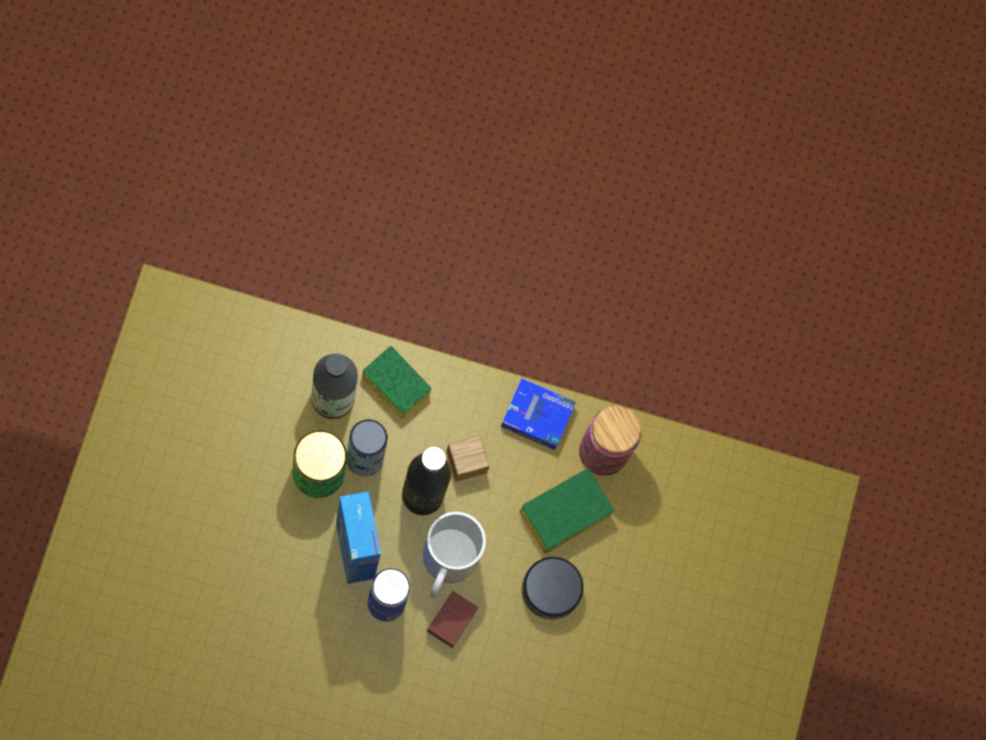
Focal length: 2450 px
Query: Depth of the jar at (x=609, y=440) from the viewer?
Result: 337 centimetres
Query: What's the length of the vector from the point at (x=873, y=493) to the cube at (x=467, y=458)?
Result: 104 centimetres
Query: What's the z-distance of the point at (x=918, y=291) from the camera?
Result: 431 centimetres
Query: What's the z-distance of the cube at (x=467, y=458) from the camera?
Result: 344 centimetres
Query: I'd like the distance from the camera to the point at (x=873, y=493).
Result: 421 centimetres
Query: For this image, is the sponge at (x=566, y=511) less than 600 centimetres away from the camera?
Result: yes
